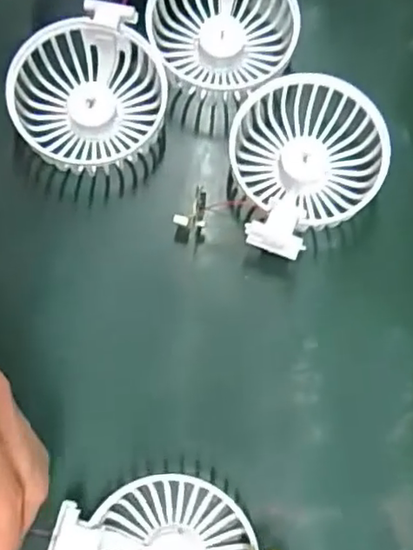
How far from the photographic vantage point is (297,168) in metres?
0.357

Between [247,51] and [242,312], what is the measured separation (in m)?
0.162

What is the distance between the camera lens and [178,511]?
1.042 ft

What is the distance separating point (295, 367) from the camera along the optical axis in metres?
0.345

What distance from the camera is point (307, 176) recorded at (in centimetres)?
35.8

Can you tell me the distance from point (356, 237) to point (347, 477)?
5.49 inches

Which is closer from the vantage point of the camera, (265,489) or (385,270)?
(265,489)

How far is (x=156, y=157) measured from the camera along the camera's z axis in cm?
38.2

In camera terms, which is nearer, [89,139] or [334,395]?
[334,395]

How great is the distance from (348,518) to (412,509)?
0.120ft

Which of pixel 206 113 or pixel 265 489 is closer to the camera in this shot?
pixel 265 489

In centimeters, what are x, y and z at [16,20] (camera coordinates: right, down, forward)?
(-11.6, -15.5, 37.7)

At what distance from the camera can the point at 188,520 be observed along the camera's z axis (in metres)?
0.318

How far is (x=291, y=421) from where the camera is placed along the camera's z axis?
1.105 feet

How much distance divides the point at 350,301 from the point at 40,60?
0.232m

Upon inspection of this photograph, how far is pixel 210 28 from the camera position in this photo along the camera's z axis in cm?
37.6

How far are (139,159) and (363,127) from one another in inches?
5.30

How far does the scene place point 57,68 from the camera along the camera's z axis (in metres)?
0.375

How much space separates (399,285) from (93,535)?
22.0 centimetres

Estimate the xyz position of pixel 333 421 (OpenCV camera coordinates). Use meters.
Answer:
(0.071, 0.083, 0.336)

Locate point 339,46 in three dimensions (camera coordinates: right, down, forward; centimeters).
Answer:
(8.5, -14.6, 39.1)
